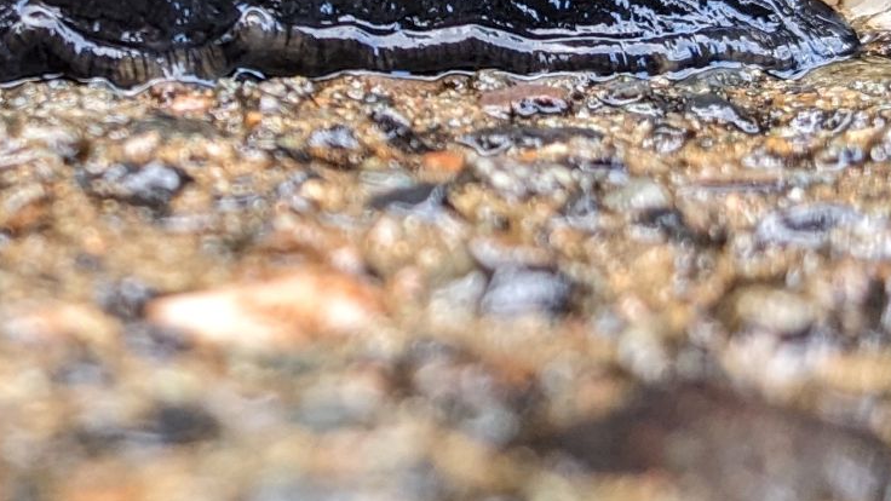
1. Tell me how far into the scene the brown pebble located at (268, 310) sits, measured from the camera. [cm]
It's roughly 11.6 centimeters from the lens.
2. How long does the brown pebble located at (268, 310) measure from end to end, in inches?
Maybe 0.4 inches.
